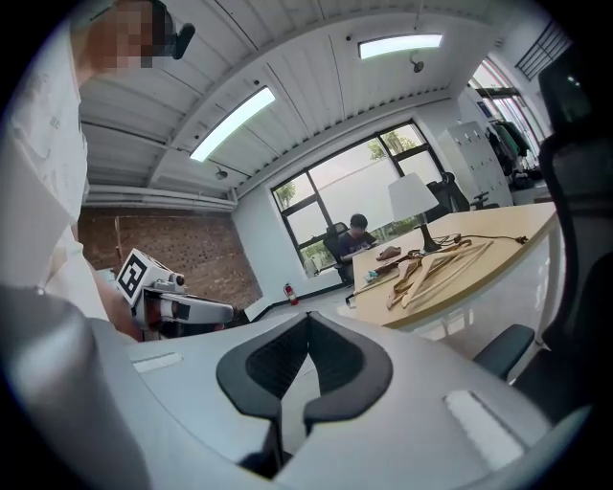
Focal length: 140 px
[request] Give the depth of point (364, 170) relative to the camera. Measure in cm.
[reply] about 266.4 centimeters
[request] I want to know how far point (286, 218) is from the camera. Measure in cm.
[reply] about 318.6 centimeters
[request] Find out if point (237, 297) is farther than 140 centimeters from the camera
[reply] yes
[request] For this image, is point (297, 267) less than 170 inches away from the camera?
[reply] yes
